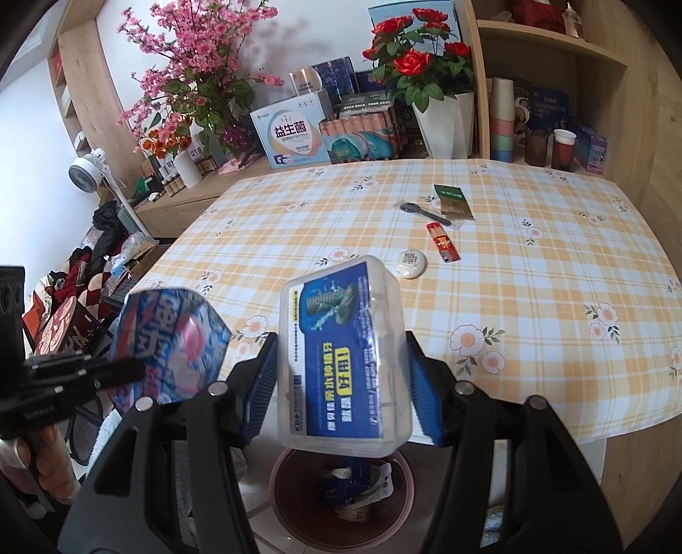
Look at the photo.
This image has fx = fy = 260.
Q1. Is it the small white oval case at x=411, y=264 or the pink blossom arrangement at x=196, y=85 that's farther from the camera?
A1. The pink blossom arrangement.

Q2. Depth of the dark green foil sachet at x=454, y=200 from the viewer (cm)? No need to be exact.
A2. 41 centimeters.

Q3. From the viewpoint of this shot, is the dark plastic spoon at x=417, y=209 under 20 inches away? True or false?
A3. True.

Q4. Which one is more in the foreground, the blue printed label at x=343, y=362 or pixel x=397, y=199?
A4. The blue printed label at x=343, y=362.

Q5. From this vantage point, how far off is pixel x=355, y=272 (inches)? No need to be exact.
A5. 4 inches.

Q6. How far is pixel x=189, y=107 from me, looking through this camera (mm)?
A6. 737 millimeters.

